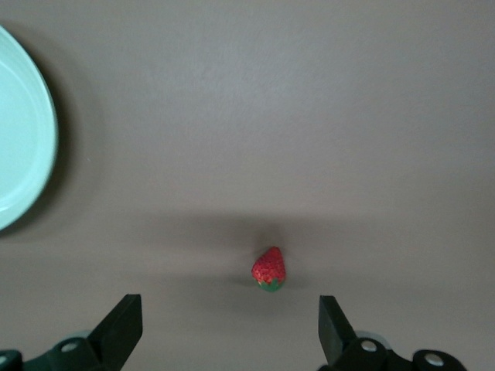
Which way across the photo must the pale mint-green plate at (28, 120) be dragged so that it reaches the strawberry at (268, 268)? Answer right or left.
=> Right.
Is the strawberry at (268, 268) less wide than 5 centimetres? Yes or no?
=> Yes.
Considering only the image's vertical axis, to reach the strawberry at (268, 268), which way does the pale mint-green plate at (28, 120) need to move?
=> Down.
